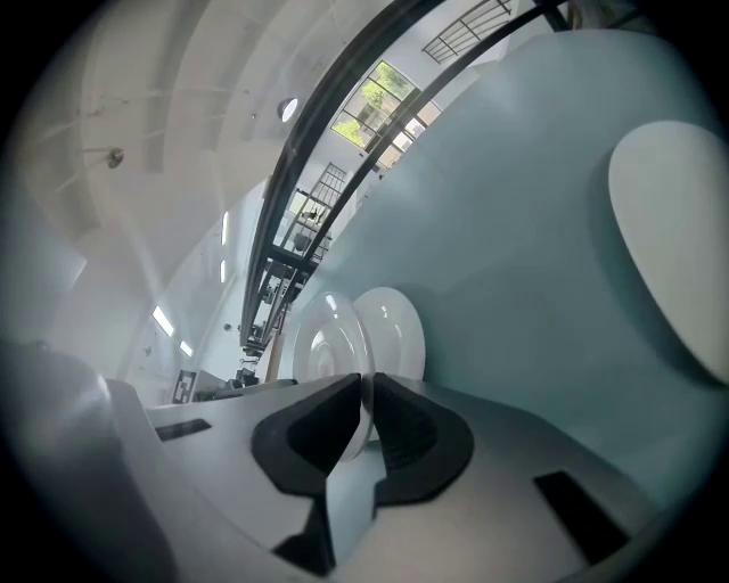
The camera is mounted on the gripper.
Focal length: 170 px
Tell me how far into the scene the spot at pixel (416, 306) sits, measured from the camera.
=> From the lens, the spot at pixel (416, 306) is about 17.3 centimetres away.
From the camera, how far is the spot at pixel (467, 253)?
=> The distance between the lens and the spot at pixel (467, 253) is 14.2 centimetres.
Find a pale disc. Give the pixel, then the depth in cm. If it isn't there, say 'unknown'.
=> (399, 325), 17.6 centimetres
